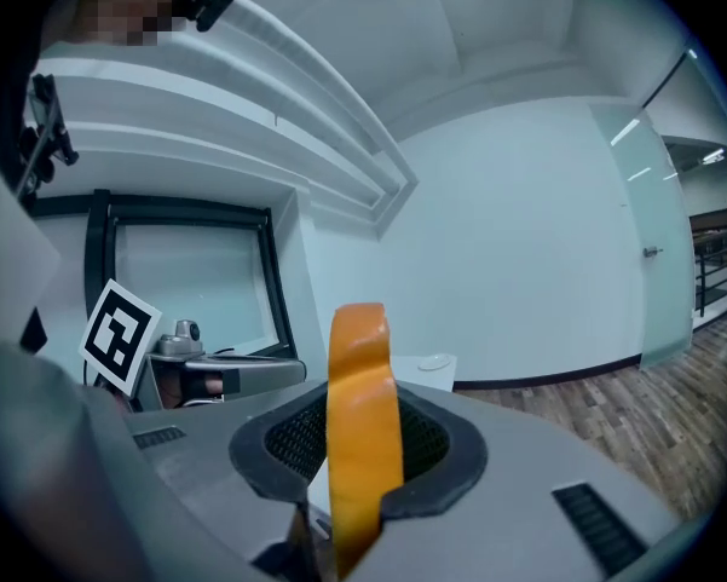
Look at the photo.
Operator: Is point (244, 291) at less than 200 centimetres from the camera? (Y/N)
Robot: Y
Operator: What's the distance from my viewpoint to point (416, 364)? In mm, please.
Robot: about 841 millimetres
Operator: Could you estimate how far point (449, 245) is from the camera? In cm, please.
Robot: about 145.6 centimetres
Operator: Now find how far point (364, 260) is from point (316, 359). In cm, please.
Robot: about 88.9 centimetres
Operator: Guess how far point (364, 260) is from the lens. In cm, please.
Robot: about 151.7 centimetres
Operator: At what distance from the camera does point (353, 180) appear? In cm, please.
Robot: about 134.7 centimetres
